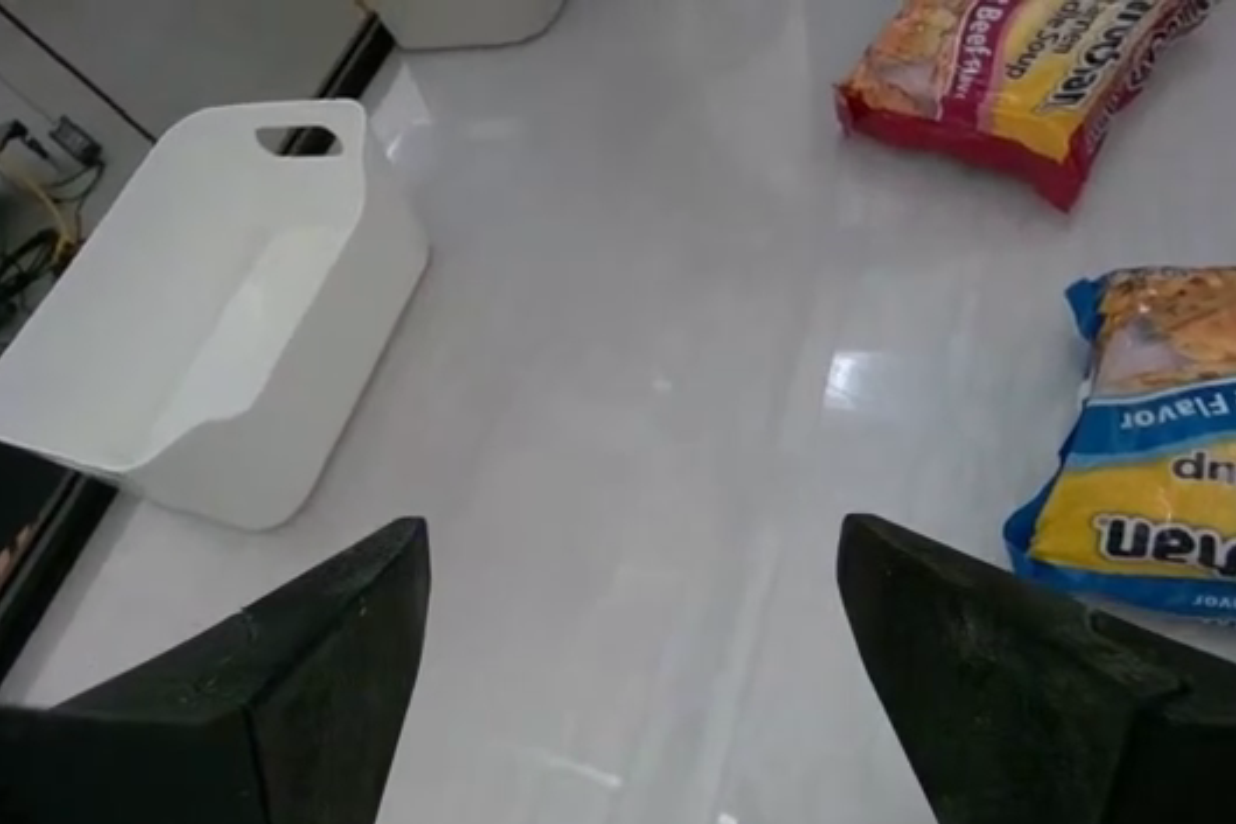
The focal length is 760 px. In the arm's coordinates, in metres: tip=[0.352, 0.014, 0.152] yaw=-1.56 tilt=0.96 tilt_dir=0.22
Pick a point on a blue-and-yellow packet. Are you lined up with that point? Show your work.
Blue-and-yellow packet: pixel (1181, 444)
Where the gripper would land if it went straight down: (744, 753)
Error right in the picture ≈ 0.133 m
Error up in the picture ≈ 0.066 m
Picture right, in the arm's axes = (cos(yaw), sin(yaw)) = (cos(-1.56), sin(-1.56)) = (0.011, -1.000)
Picture up, in the arm's axes = (-sin(yaw), cos(yaw)) = (1.000, 0.011)
Move = error right × picture right + error up × picture up = 0.133 × (0.011, -1.000) + 0.066 × (1.000, 0.011) = (0.067, -0.132) m
New position = tip + move = (0.352, 0.014) + (0.067, -0.132) = (0.419, -0.118) m
Length of the move = √(0.067² + (-0.132)²) = 0.148 m
Lined up (within 0.02 m)? 0.148 ≥ 0.02, so no
